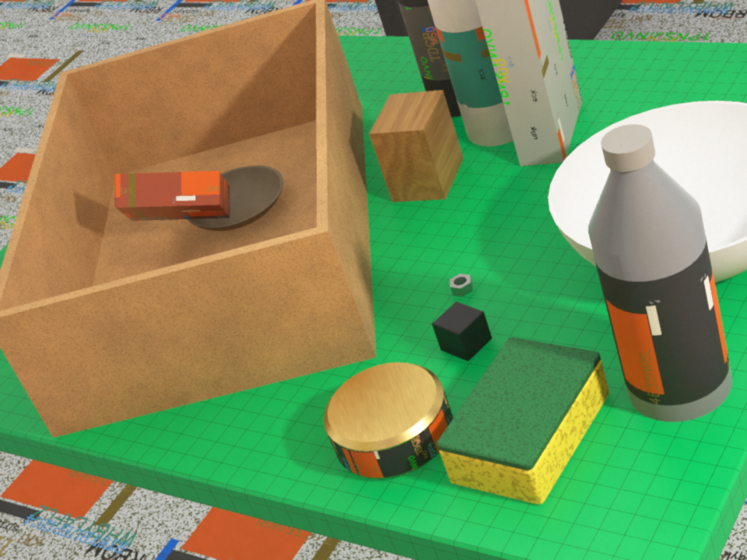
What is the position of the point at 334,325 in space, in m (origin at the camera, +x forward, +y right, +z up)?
(1.033, -0.029, -0.033)

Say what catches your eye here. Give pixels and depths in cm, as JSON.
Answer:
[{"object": "sponge", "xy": [524, 419], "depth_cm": 89.9}, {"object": "nut", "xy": [461, 285], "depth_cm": 107.7}]

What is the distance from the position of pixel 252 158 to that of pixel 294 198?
0.100 metres

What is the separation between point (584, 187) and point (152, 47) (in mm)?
458

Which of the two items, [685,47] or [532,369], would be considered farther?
[685,47]

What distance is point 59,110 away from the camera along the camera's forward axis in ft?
4.166

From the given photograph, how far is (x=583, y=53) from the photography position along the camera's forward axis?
131.6 cm

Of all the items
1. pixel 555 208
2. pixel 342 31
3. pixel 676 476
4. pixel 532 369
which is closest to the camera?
pixel 676 476

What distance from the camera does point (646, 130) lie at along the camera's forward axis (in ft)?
2.703

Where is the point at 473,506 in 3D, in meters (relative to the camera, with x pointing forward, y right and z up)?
(0.905, 0.064, -0.146)

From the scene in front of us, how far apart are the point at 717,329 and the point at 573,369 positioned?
0.317ft

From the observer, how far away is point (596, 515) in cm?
87.0

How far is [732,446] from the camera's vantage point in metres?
0.882

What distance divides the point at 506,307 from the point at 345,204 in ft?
0.494

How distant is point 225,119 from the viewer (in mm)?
1352

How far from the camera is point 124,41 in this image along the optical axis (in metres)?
3.544

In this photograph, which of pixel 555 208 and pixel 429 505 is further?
pixel 555 208

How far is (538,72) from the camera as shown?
1.132m
